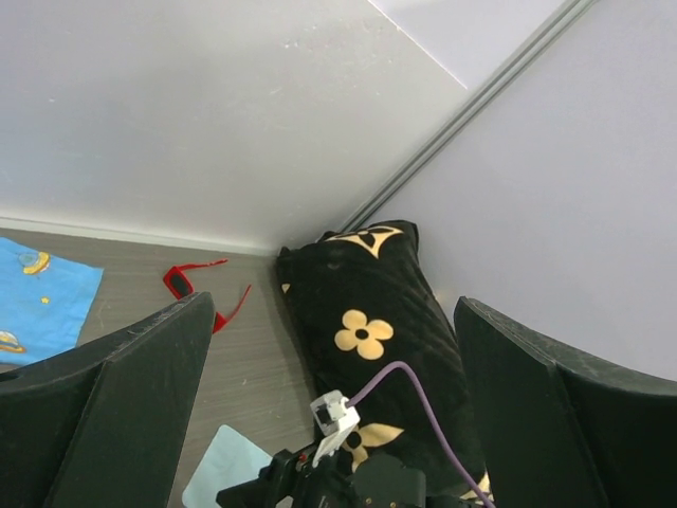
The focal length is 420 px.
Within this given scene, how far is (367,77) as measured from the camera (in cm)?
74.9

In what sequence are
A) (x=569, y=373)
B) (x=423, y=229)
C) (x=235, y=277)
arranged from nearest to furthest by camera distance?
(x=569, y=373), (x=235, y=277), (x=423, y=229)

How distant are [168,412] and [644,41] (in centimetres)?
94.0

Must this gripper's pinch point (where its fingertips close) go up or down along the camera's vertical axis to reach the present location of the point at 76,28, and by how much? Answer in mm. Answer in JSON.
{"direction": "up", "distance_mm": 295}

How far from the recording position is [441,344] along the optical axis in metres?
0.790

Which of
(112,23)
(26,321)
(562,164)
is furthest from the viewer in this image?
(562,164)

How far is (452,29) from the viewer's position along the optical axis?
29.33 inches

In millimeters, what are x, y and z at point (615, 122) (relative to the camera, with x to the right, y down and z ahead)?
(496, -240, 737)

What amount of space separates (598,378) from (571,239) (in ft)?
2.605

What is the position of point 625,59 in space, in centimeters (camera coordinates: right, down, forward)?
(51.5, -35.2, 73.7)

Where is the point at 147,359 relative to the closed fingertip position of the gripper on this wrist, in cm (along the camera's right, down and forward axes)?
(-4.3, 0.8, -5.1)

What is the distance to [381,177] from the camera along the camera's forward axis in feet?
3.308

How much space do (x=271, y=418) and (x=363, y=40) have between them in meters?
0.676

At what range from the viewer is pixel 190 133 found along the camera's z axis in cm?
69.0

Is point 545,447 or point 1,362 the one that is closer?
point 545,447

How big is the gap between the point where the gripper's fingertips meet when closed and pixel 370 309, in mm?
672

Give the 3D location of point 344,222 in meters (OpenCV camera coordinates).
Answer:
(0.014, -0.088, 1.110)

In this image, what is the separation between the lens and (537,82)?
83.7 centimetres

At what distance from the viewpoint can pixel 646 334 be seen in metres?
0.679

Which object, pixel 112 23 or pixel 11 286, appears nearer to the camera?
pixel 112 23

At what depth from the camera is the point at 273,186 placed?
0.878 m

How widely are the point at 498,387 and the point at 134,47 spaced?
0.621m

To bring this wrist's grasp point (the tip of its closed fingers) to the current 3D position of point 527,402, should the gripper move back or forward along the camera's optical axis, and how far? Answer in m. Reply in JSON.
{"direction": "back", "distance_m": 0.057}

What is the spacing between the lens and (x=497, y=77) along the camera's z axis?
0.876 metres

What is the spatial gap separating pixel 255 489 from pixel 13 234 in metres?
0.555

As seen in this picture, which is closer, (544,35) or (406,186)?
(544,35)

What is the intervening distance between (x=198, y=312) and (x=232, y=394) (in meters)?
0.655
